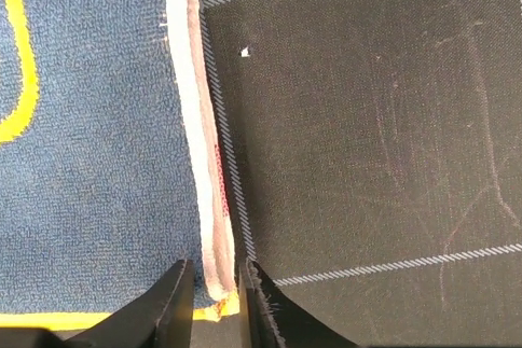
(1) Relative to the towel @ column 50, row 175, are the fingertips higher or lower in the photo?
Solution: lower
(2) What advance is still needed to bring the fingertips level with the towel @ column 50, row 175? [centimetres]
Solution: 3.2
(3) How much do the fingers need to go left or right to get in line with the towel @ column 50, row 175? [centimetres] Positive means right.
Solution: -6.1
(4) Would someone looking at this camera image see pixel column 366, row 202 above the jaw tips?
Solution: yes
